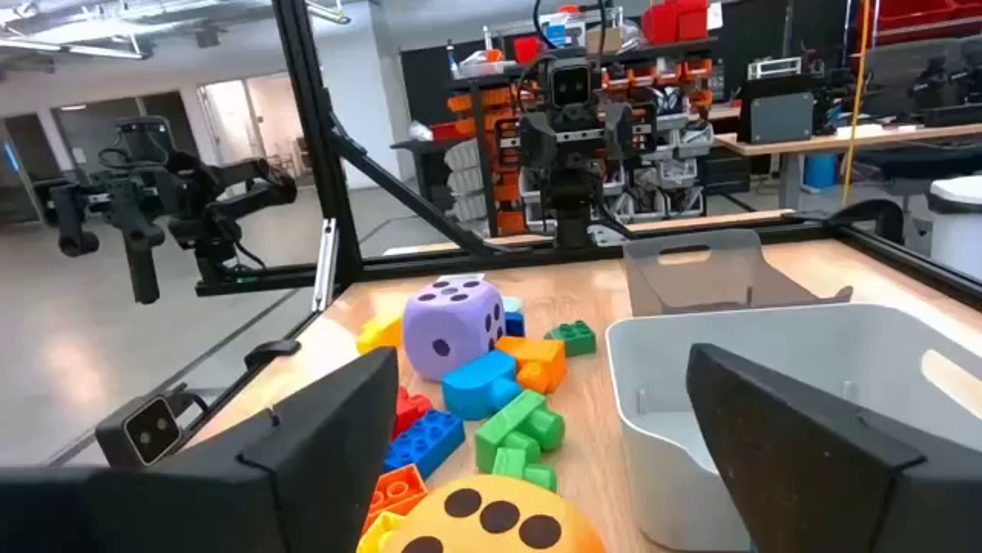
Prompt: If you slide a card upward over the picture from the bottom, which of the purple dotted cube at pixel (454, 309) or the blue brick at pixel (427, 443) disappears later?
1: the purple dotted cube
2: the blue brick
Response: 1

Prompt: Without any mirroring error, which side of the gripper does the blue brick at pixel (427, 443) show up on in the camera image, right or left?
1: left
2: right
Response: 1

